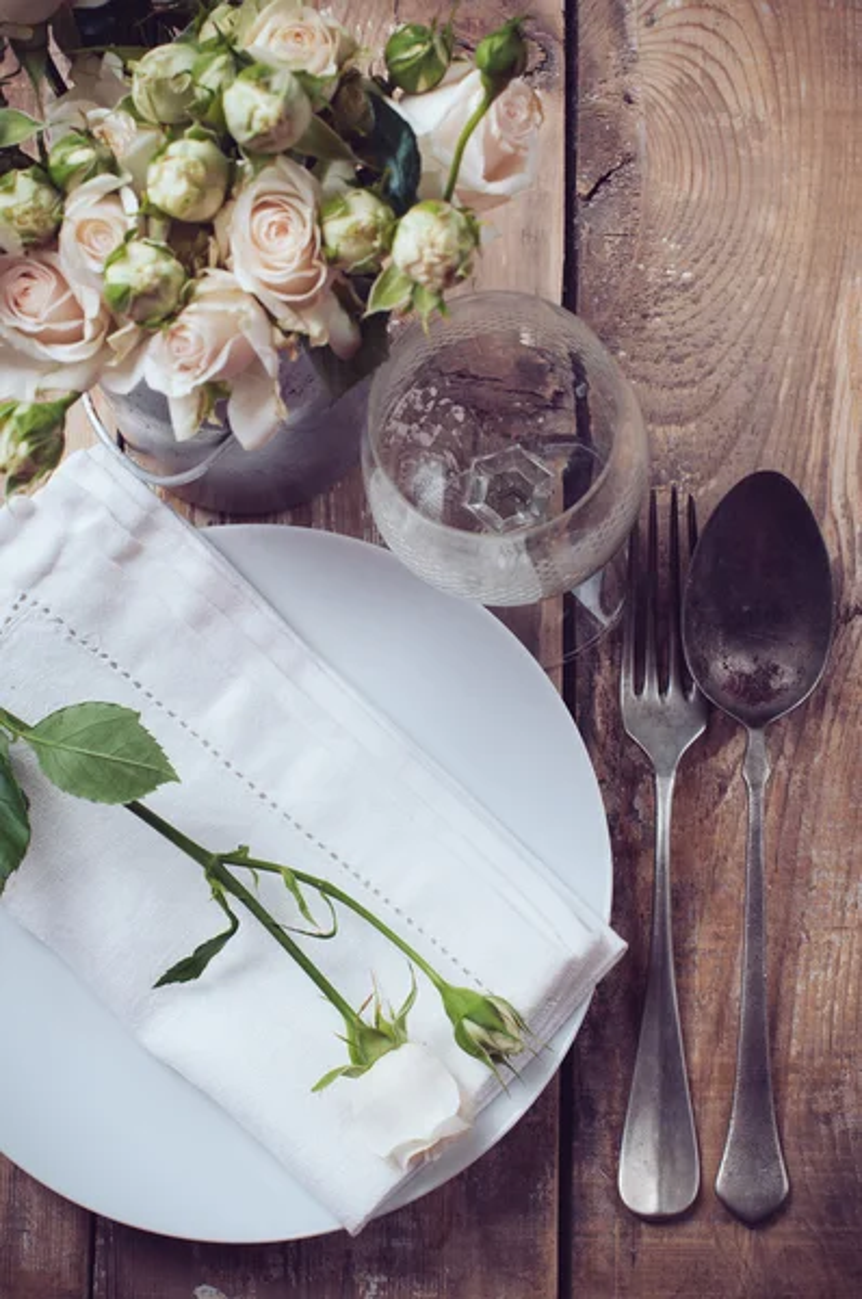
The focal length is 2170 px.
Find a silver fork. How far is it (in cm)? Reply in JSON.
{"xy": [659, 741], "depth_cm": 62.6}
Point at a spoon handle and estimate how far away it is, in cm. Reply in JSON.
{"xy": [754, 1085], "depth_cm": 61.0}
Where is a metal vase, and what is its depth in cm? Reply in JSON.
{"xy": [241, 468], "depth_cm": 59.9}
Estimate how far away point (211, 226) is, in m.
0.47
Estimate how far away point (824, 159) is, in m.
0.65
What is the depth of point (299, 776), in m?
0.60
